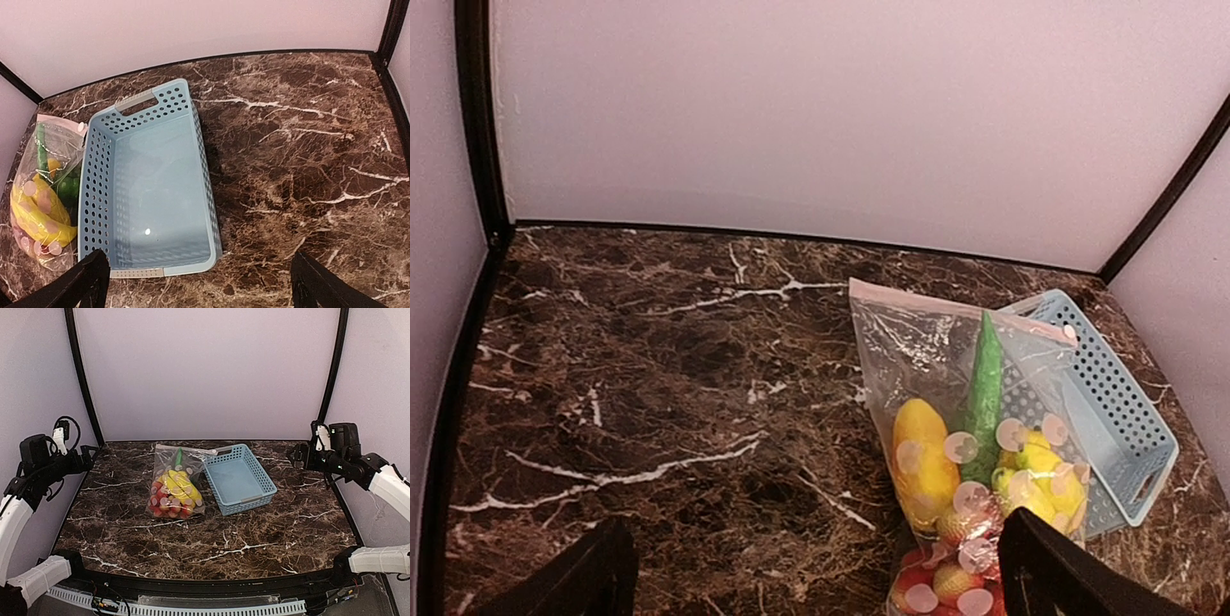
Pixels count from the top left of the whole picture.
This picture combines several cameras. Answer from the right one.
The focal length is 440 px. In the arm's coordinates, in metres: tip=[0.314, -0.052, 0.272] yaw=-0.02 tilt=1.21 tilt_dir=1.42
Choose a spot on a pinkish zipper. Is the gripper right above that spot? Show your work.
Pinkish zipper: at (948, 307)
Going straight down, the gripper lands at: (714, 615)
Error right in the picture ≈ 0.170 m
Error up in the picture ≈ 0.245 m
Picture right, in the arm's axes = (cos(yaw), sin(yaw)) = (cos(-0.02), sin(-0.02)) = (1.000, -0.020)
Picture up, in the arm's axes = (-sin(yaw), cos(yaw)) = (0.020, 1.000)
Move = error right × picture right + error up × picture up = 0.170 × (1.000, -0.020) + 0.245 × (0.020, 1.000) = (0.175, 0.242) m
Goal = tip + move = (0.314, -0.052) + (0.175, 0.242) = (0.489, 0.190) m
Distance to move = √(0.175² + 0.242²) = 0.299 m
Lined up (within 0.02 m)? 0.299 ≥ 0.02, so no
